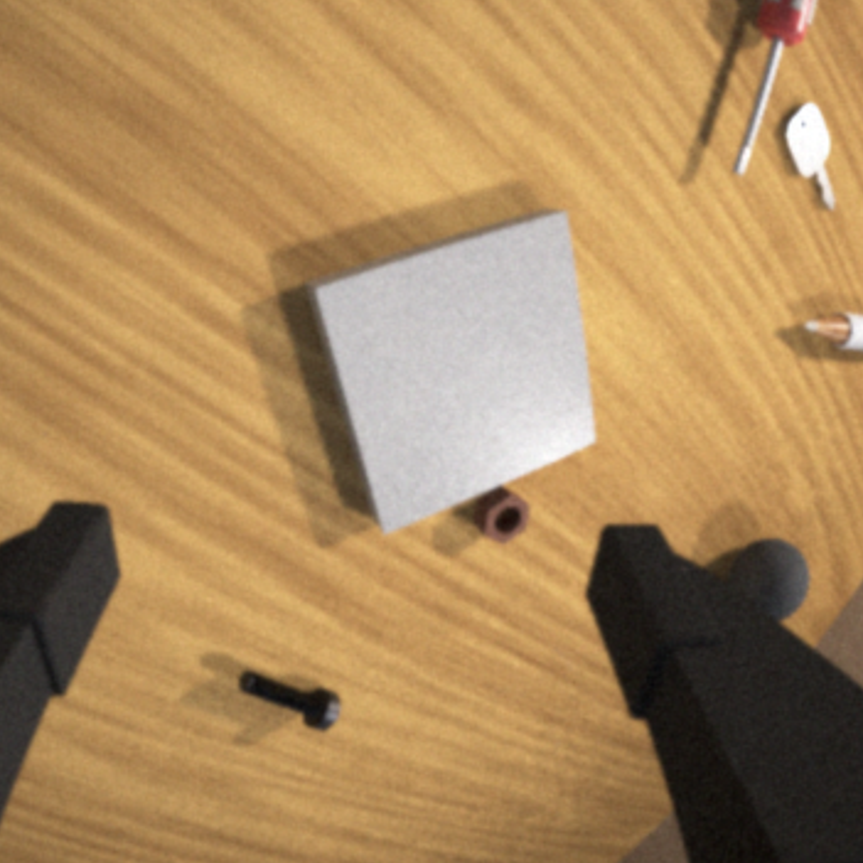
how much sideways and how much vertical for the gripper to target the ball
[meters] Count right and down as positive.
(0.177, 0.109)
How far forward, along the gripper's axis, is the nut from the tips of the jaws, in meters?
0.113
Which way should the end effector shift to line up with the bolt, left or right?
left
